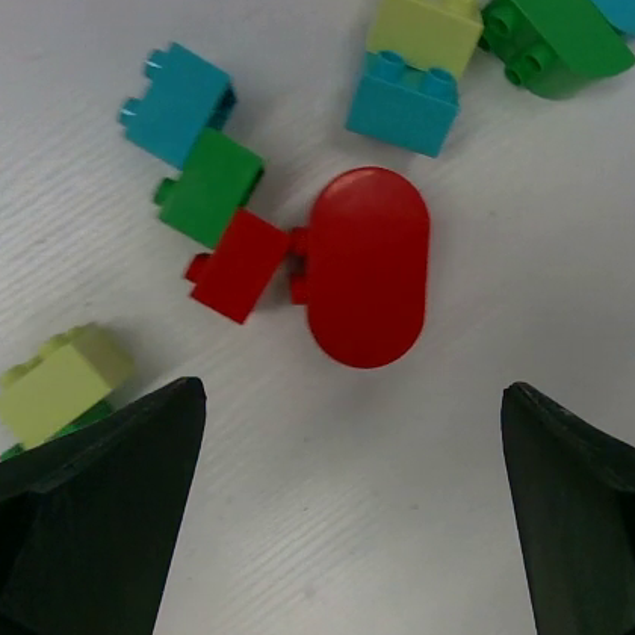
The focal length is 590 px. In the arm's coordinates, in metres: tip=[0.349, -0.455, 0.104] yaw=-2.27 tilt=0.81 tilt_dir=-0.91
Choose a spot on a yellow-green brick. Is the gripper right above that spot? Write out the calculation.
Yellow-green brick: pixel (82, 365)
Spot straight below the gripper: (315, 354)
Gap right in the image ≈ -0.073 m
Gap up in the image ≈ 0.003 m
Image right, in the arm's axes = (cos(yaw), sin(yaw)) = (cos(-2.27), sin(-2.27)) = (-0.644, -0.765)
Image up, in the arm's axes = (-sin(yaw), cos(yaw)) = (0.765, -0.644)
Move = gap right × image right + gap up × image up = -0.073 × (-0.644, -0.765) + 0.003 × (0.765, -0.644) = (0.049, 0.054) m
Goal = tip + move = (0.349, -0.455) + (0.049, 0.054) = (0.398, -0.401) m
Length of the move = √(0.049² + 0.054²) = 0.073 m
Lined up (within 0.02 m)? 0.073 ≥ 0.02, so no
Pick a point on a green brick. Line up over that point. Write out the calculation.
Green brick: pixel (216, 183)
Spot straight below the gripper: (315, 354)
Gap right in the image ≈ -0.033 m
Gap up in the image ≈ 0.056 m
Image right, in the arm's axes = (cos(yaw), sin(yaw)) = (cos(-2.27), sin(-2.27)) = (-0.644, -0.765)
Image up, in the arm's axes = (-sin(yaw), cos(yaw)) = (0.765, -0.644)
Move = gap right × image right + gap up × image up = -0.033 × (-0.644, -0.765) + 0.056 × (0.765, -0.644) = (0.064, -0.011) m
Goal = tip + move = (0.349, -0.455) + (0.064, -0.011) = (0.413, -0.466) m
Length of the move = √(0.064² + (-0.011)²) = 0.065 m
Lined up before the move (within 0.02 m)? 0.065 ≥ 0.02, so no
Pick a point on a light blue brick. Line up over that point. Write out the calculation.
Light blue brick: pixel (404, 105)
Spot straight below the gripper: (315, 354)
Gap right in the image ≈ 0.023 m
Gap up in the image ≈ 0.081 m
Image right, in the arm's axes = (cos(yaw), sin(yaw)) = (cos(-2.27), sin(-2.27)) = (-0.644, -0.765)
Image up, in the arm's axes = (-sin(yaw), cos(yaw)) = (0.765, -0.644)
Move = gap right × image right + gap up × image up = 0.023 × (-0.644, -0.765) + 0.081 × (0.765, -0.644) = (0.047, -0.070) m
Goal = tip + move = (0.349, -0.455) + (0.047, -0.070) = (0.396, -0.525) m
Length of the move = √(0.047² + (-0.070)²) = 0.084 m
Lined up before the move (within 0.02 m)? 0.084 ≥ 0.02, so no
